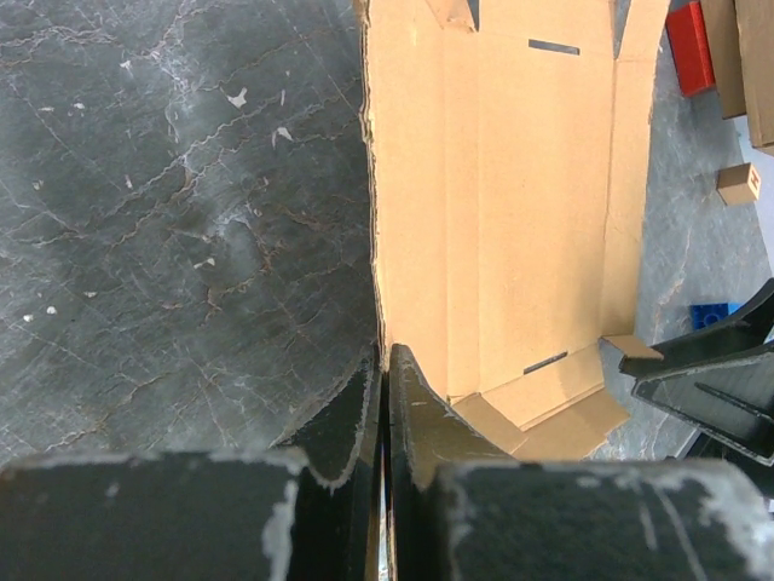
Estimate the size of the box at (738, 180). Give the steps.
Real span ≈ 4.1 cm
Opposite edges: (736, 165), (741, 204)
Apparent span = sqrt((741 - 736)^2 + (204 - 165)^2) = 39 px
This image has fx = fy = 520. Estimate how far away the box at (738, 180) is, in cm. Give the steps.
Depth = focal length * real span / apparent span = 520 * 4.1 / 39 = 54.7 cm
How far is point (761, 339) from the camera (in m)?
0.345
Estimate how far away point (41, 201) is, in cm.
18.5
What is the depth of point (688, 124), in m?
0.527
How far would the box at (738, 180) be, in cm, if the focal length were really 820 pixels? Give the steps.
Depth = focal length * real span / apparent span = 820 * 4.1 / 39 = 86.2 cm
